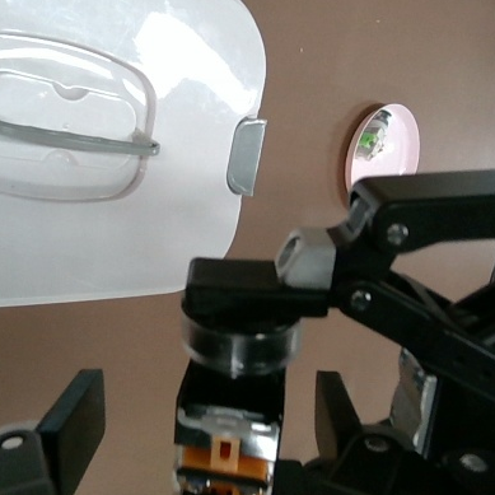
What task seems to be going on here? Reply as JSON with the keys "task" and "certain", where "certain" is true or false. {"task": "manipulating items on a brown surface, possibly involving the lidded container or the small pink dish", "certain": false}
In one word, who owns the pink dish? Unknown
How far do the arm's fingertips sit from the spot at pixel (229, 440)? 0.6 inches
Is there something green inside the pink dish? Yes, there is.
